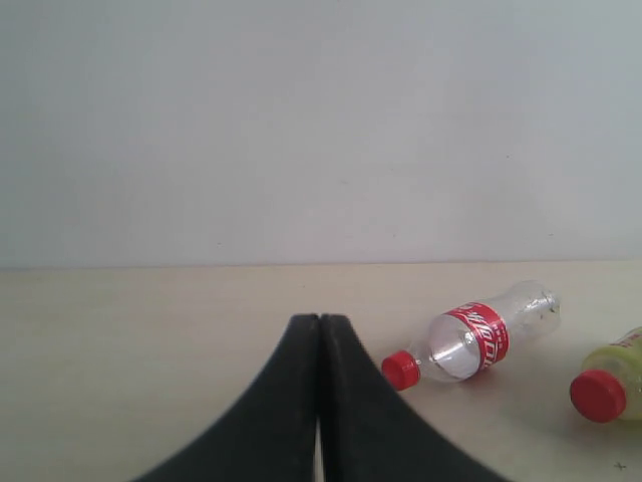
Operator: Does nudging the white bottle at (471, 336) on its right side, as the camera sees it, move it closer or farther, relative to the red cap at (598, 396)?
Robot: farther
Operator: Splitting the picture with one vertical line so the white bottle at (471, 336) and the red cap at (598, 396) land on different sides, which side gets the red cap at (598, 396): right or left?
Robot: right
